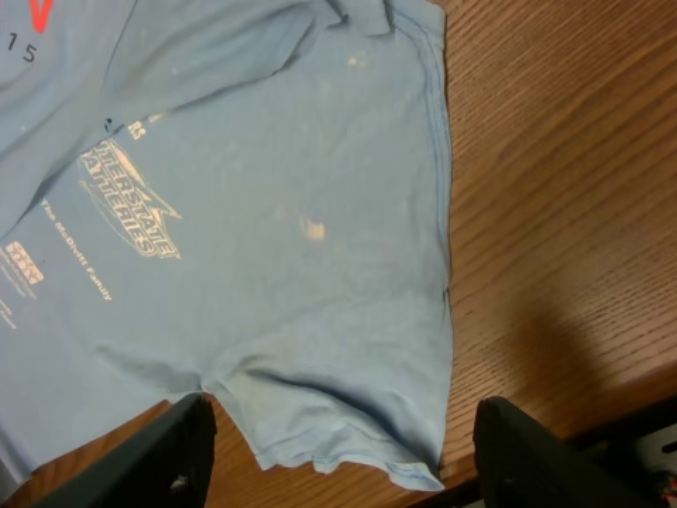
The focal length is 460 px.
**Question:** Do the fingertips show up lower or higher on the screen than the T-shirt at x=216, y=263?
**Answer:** Lower

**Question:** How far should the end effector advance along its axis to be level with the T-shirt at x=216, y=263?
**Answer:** 24.9 cm

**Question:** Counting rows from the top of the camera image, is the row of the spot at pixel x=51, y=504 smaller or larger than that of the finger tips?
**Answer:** Larger

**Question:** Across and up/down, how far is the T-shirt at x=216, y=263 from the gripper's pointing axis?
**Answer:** Left: 10.0 cm and down: 8.5 cm

